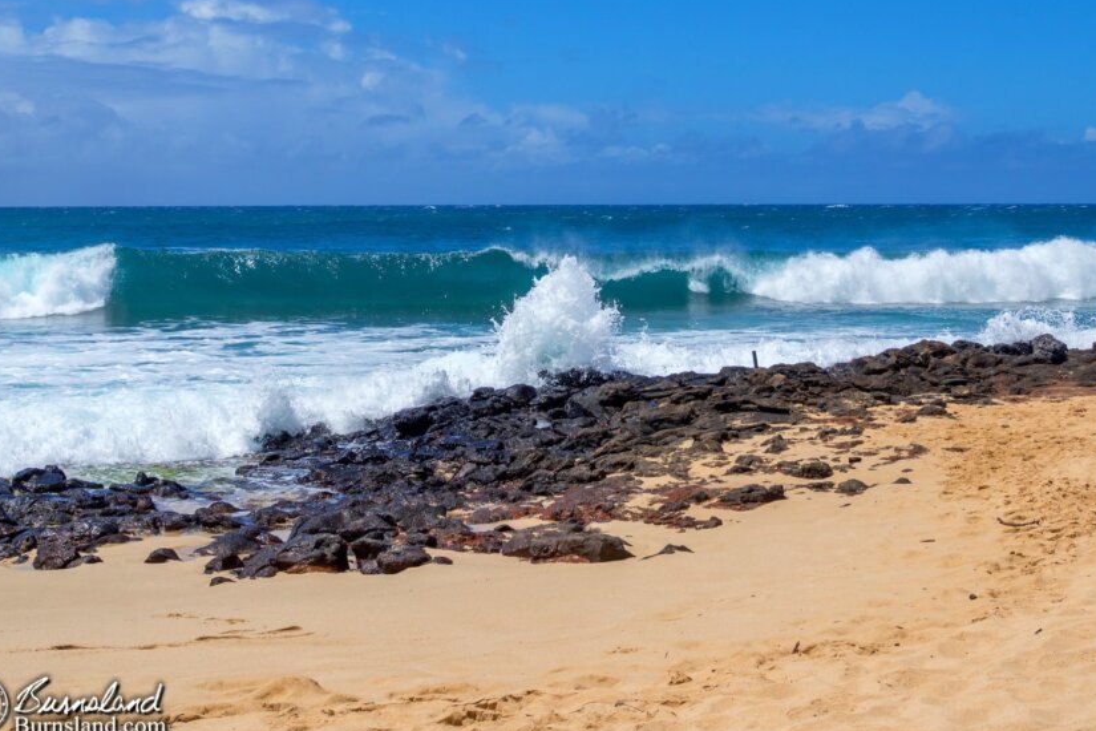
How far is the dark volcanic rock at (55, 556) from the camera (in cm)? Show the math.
Opposite edges: (34, 556), (79, 555)
Actual size ≈ 28.2 cm
Size in the image = sqrt((79 - 34)^2 + (556 - 555)^2) = 45 px
Focal length ≈ 1130 px
Distance = focal length * actual size / size in the image = 1130 * 28.2 / 45 = 708.1 cm
